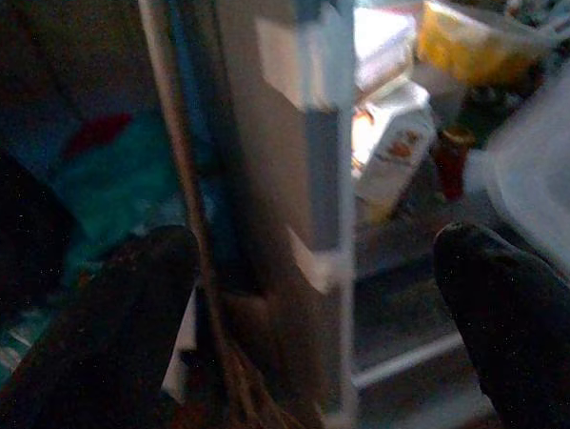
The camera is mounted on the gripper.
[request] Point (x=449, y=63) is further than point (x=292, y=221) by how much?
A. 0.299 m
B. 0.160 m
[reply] B
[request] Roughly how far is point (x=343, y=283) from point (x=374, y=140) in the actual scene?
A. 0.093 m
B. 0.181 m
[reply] B
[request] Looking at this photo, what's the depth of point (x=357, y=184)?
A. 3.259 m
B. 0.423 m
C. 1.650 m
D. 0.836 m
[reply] B
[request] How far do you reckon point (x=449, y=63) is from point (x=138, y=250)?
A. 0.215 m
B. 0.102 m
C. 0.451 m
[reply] C
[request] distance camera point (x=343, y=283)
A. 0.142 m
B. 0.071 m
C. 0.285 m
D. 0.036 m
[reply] C
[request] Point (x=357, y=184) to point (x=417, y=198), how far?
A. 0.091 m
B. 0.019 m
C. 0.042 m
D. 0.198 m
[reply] A
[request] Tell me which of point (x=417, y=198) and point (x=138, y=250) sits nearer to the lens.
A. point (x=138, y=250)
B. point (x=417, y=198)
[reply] A
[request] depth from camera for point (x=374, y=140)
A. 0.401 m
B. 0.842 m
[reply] A
